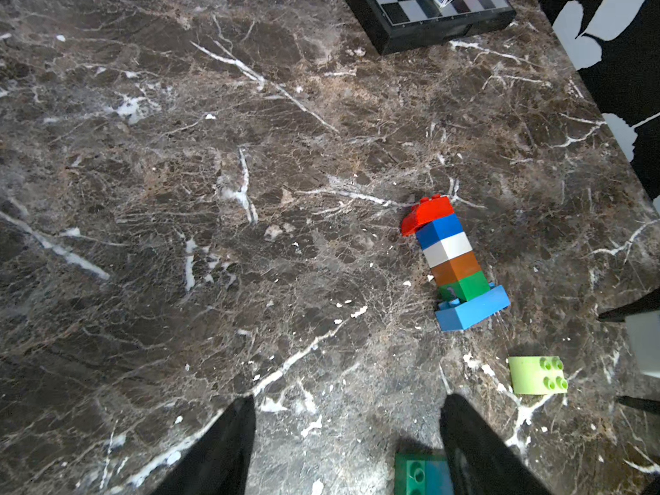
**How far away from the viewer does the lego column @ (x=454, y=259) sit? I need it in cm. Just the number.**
27.1

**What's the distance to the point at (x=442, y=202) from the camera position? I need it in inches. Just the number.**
11.3

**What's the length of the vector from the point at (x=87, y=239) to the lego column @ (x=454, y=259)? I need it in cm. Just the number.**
30.2

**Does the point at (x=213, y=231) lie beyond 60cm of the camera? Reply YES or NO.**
NO

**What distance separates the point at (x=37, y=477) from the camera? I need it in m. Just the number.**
0.182

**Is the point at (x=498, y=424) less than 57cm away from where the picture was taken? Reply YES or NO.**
YES

